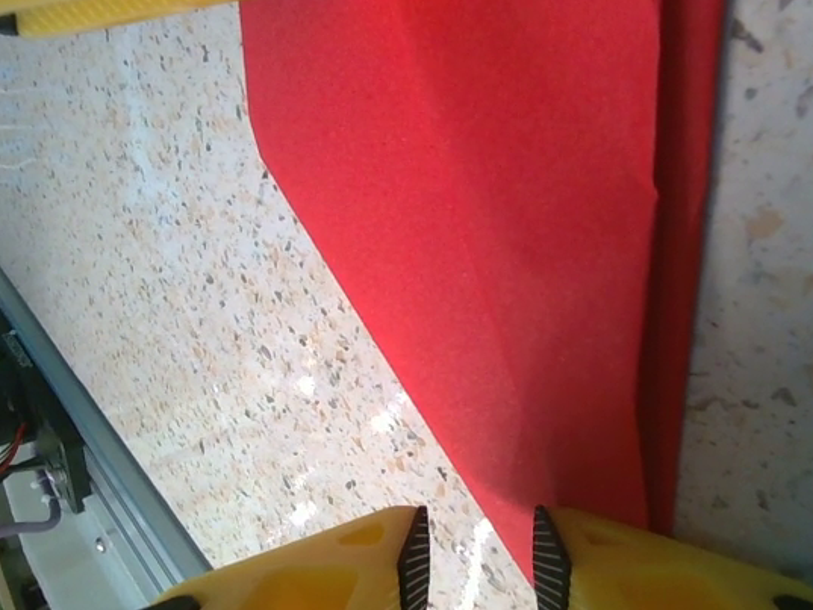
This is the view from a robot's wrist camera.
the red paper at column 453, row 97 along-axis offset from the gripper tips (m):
0.023
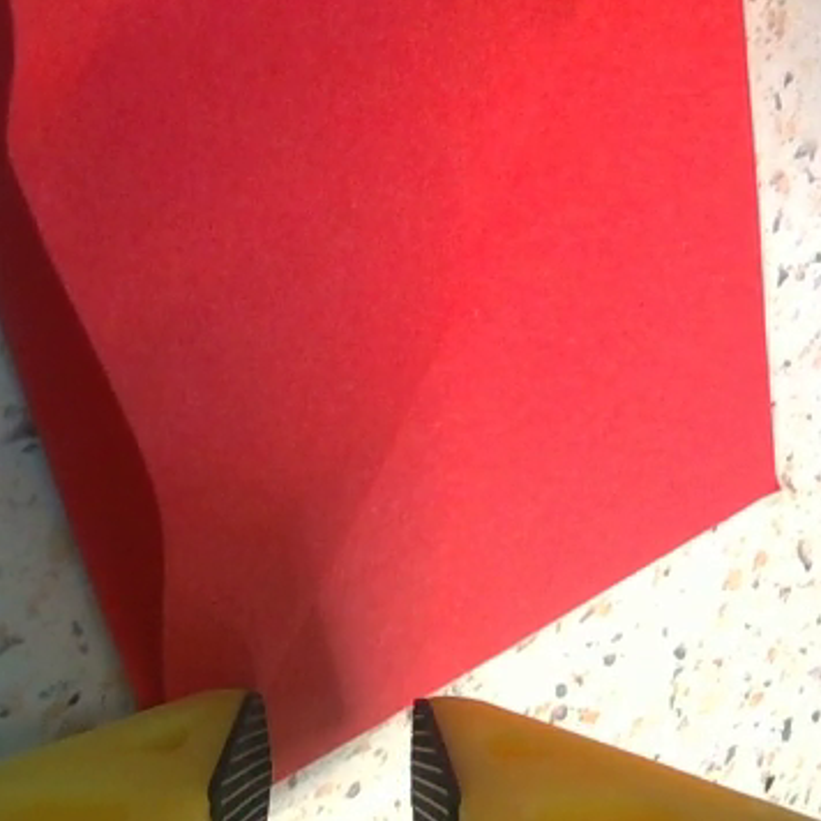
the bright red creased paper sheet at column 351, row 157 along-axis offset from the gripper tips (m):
0.019
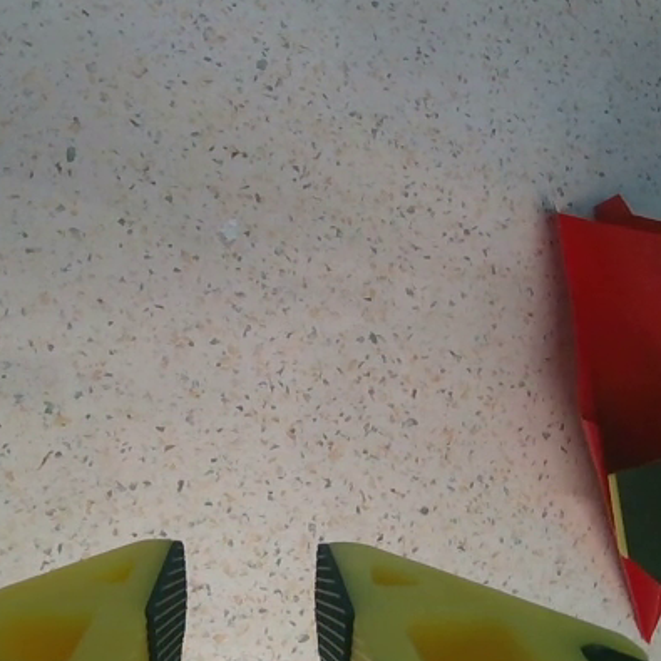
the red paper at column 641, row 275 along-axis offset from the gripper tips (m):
0.219
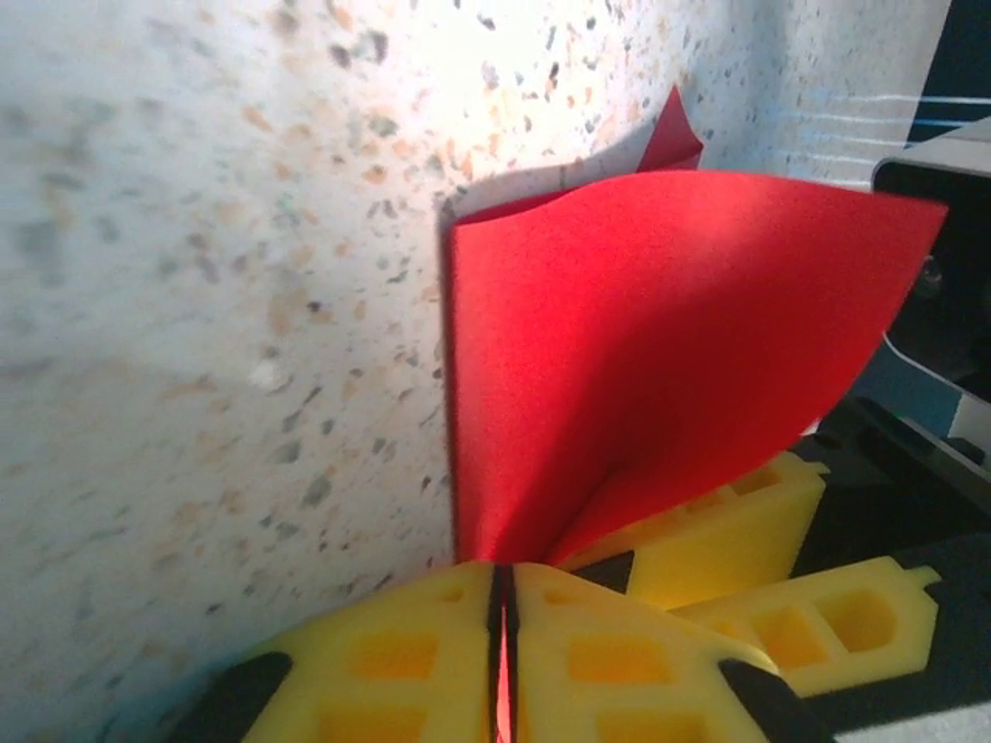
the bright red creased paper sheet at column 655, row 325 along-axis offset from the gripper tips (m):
0.025
